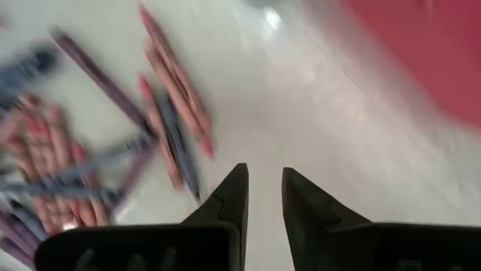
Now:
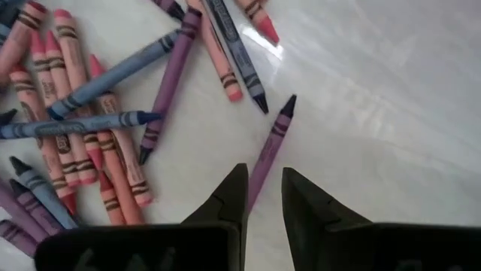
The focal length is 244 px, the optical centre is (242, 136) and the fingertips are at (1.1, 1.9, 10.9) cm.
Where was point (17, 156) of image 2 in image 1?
[13, 197]
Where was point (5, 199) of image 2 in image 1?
[3, 226]
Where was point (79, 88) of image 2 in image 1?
[64, 168]
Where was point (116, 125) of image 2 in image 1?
[91, 195]
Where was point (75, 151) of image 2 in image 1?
[59, 203]
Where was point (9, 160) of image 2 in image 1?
[7, 199]
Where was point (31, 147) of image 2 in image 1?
[24, 193]
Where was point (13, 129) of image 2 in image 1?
[12, 187]
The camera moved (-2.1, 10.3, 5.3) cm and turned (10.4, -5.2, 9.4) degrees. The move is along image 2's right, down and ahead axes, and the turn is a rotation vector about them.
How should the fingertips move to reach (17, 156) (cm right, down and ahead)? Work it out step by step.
Match in image 1: (13, 197)
Lens distortion: small
Corrected for the turn = (13, 197) rotated by (-10.4, 5.2, -9.4) degrees = (52, 276)
Disparity in y = 276 − 156 = 120 px
Pixels from centre = 276 − 136 = 140 px
Depth = (focal length × move down − pixels from centre × move ahead) ÷ disparity = (244 × 10.3 − 140 × 5.3) ÷ 120 = (2513.2 − 742) ÷ 120 = 1771.2 ÷ 120 = 14.8 cm
Right of the camera ≈ -13.9 cm
Down from the camera ≈ 1.2 cm
From the fingertips = (right, down, depth) − fingertips = (-13.9, 1.2, 14.8) − (1.1, 1.9, 10.9) = (-15.0, -0.7, 3.9) cm
Between the fingers? no
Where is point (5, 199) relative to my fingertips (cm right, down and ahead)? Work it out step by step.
Match in image 1: (3, 226)
Lens distortion: small
Corrected for the turn = (3, 226) rotated by (-10.4, 5.2, -9.4) degrees = (43, 309)
Disparity in y = 309 − 199 = 110 px
Pixels from centre = 309 − 136 = 173 px
Depth = (focal length × move down − pixels from centre × move ahead) ÷ disparity = (244 × 10.3 − 173 × 5.3) ÷ 110 = (2513.2 − 916.9) ÷ 110 = 1596.3 ÷ 110 = 14.5 cm
Right of the camera ≈ -14.3 cm
Down from the camera ≈ 3.8 cm
From the fingertips = (right, down, depth) − fingertips = (-14.3, 3.8, 14.5) − (1.1, 1.9, 10.9) = (-15.4, 1.9, 3.6) cm
Between the fingers? no
